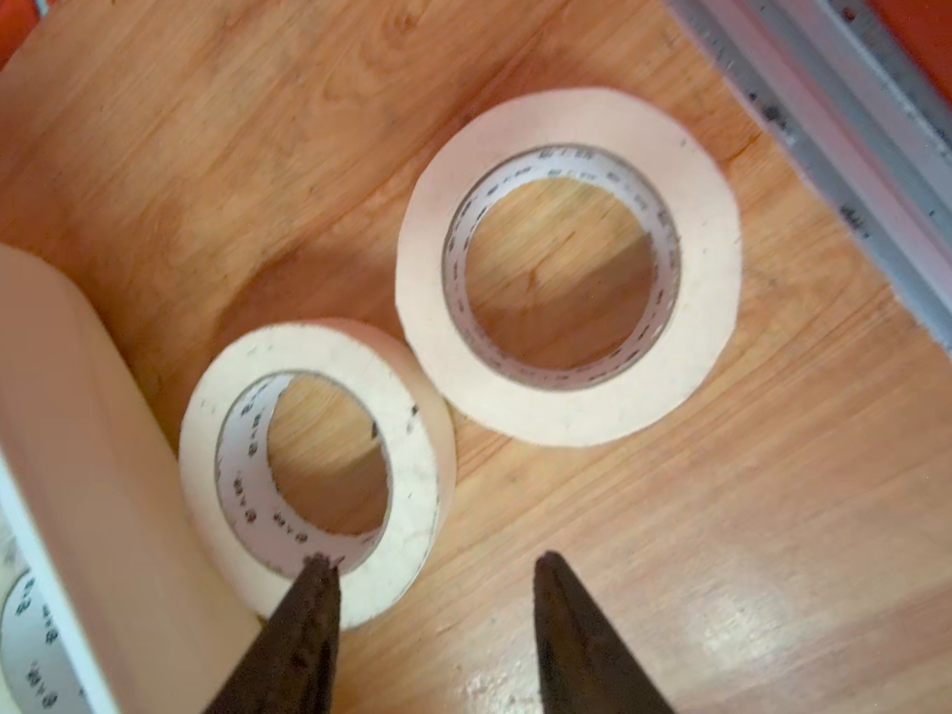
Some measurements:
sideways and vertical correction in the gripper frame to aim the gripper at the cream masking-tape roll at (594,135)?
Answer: Right by 5.4 cm, up by 6.7 cm
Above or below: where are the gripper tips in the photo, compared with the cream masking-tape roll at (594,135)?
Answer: Below
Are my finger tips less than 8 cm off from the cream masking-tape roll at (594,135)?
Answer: No
